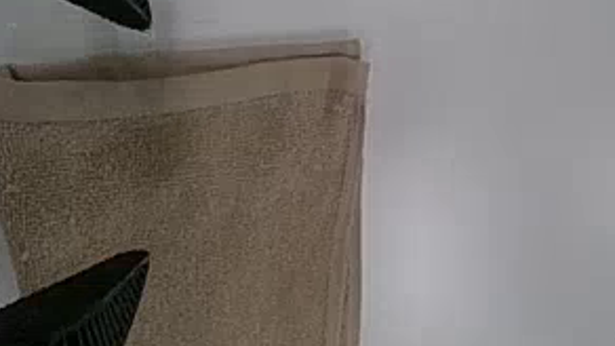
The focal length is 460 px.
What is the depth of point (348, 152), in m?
0.240
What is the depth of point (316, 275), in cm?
26.5
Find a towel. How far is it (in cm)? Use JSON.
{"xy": [182, 155], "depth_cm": 20.9}
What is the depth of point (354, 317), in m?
0.290
